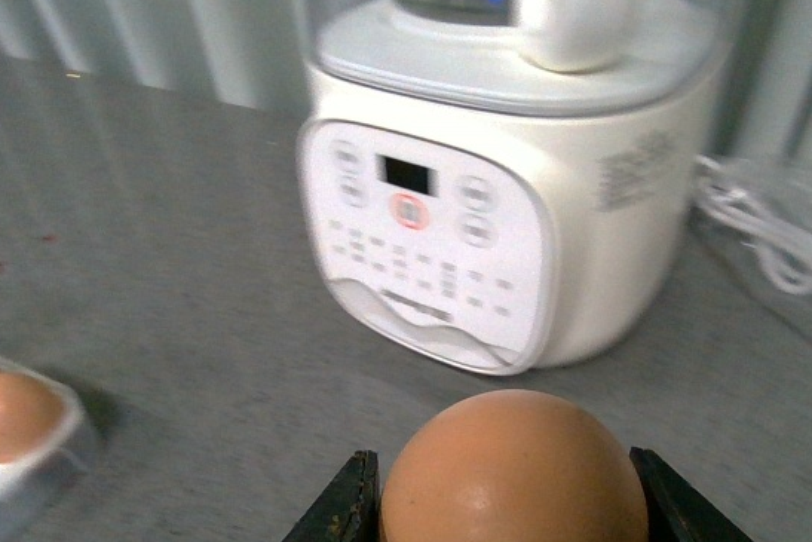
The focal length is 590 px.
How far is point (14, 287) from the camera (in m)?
0.449
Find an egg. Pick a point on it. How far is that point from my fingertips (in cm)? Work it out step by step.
Where the fingertips would meet: pixel (488, 471), depth: about 10.0 cm
Egg: pixel (515, 516), depth: about 7.6 cm
Ahead = object depth - fingertip depth = 7.6 - 10.0 = -2.4 cm
Right of the fingertips: about 0.2 cm
Down from the fingertips: about 0.0 cm
Straight-line distance = sqrt(ahead^2 + right^2 + down^2) = sqrt((-2.4)^2 + 0.2^2 + 0.0^2) = 2.4 cm
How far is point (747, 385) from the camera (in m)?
0.348
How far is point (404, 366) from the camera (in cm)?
37.1
